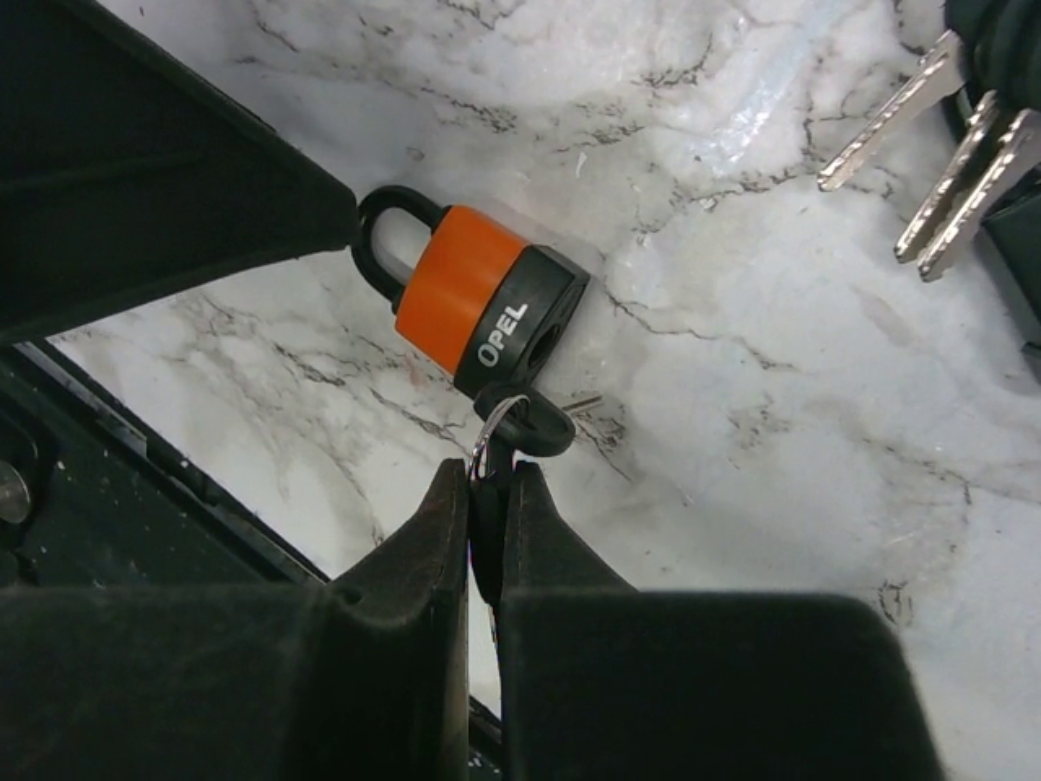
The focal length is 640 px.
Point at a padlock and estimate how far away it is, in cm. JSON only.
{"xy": [485, 305], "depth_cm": 16.9}
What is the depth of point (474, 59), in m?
0.179
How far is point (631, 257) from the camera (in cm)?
17.7
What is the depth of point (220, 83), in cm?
20.8
